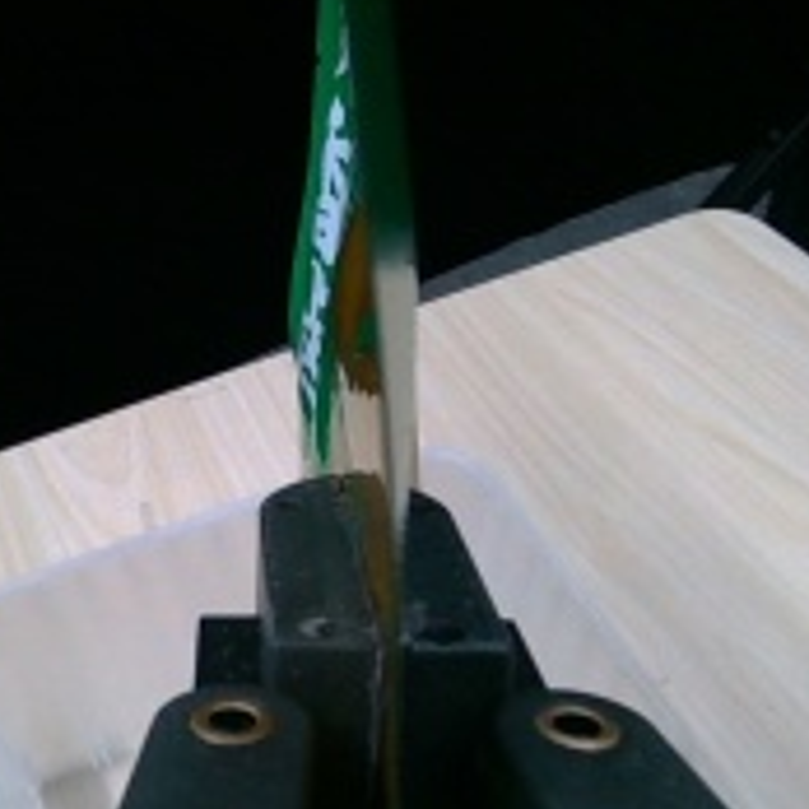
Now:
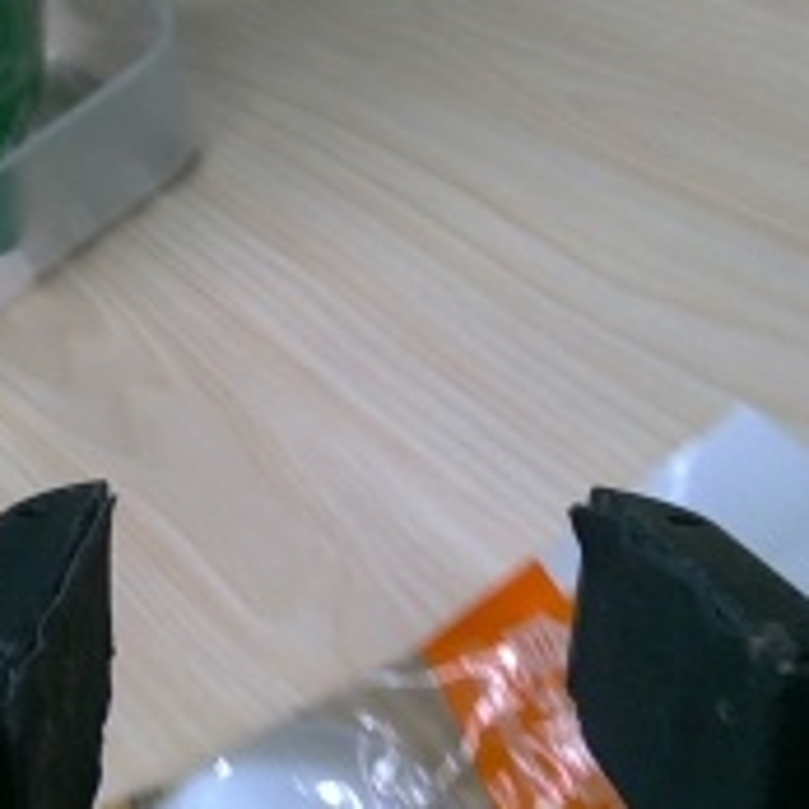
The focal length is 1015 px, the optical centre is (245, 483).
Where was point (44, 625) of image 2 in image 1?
on the gripper
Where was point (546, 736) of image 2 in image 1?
out of view
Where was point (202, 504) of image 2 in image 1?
out of view
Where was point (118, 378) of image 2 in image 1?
out of view
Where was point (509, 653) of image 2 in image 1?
out of view
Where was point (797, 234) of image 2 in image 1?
out of view
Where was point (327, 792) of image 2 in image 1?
out of view
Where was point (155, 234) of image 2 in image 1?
out of view
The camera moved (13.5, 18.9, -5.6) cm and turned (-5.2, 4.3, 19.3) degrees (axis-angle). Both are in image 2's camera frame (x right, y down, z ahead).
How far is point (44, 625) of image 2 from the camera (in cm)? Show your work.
Match in image 1: it moves with the camera, so can't triangulate
Depth by eye ≈ 7.5 cm
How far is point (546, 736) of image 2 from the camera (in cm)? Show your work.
Match in image 1: out of view, so can't triangulate
Depth by eye ≈ 19.2 cm
